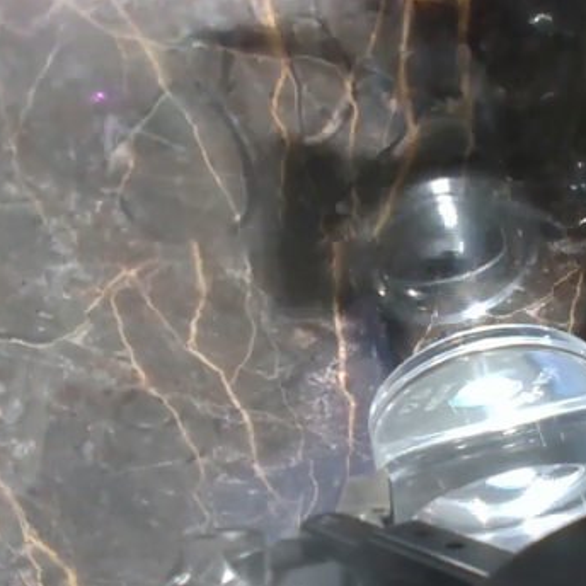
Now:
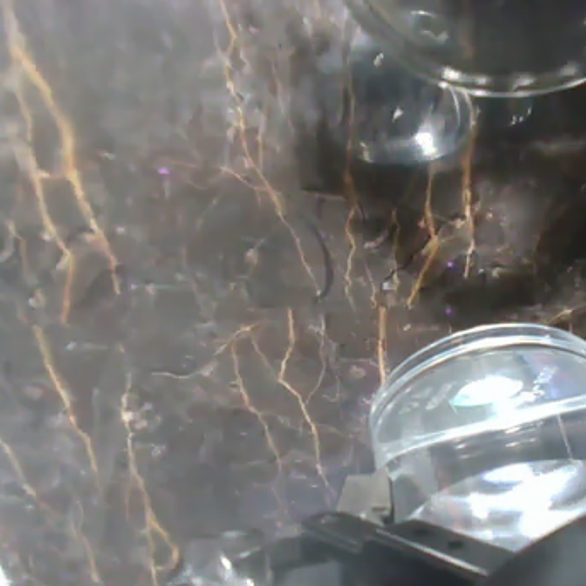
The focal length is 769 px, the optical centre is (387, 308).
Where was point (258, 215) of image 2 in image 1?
[126, 84]
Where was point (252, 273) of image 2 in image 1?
[128, 183]
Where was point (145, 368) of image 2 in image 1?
out of view
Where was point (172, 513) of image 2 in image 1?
[58, 529]
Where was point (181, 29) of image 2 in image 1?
out of view
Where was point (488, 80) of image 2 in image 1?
out of view
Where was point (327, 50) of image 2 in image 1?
out of view
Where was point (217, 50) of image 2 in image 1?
out of view
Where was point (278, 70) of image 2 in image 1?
out of view
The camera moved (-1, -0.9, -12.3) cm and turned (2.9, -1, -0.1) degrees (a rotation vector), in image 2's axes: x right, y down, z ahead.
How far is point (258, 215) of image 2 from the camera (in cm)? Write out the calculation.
Match in image 1: (126, 84)
Lens distortion: small
Without the rotation = (126, 84) rotated by (-2.9, 1, 0.1) degrees = (145, 126)
Disparity in x = 145 - 258 = -113 px
Pixels from centre = 145 - 387 = -242 px
Depth = (focal length * move right - pixels from centre * move ahead) / disparity = (769 * (-1) - (-242) * (-12.3)) / (-113) = (-769 - 2976.6) / (-113) = -3745.6 / (-113) = 33.1 cm
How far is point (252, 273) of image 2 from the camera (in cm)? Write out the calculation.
Match in image 1: (128, 183)
Lens distortion: small
Without the rotation = (128, 183) rotated by (-2.9, 1, 0.1) degrees = (145, 223)
Disparity in x = 145 - 252 = -107 px
Pixels from centre = 145 - 387 = -242 px
Depth = (focal length * move right - pixels from centre * move ahead) / disparity = (769 * (-1) - (-242) * (-12.3)) / (-107) = (-769 - 2976.6) / (-107) = -3745.6 / (-107) = 35.0 cm
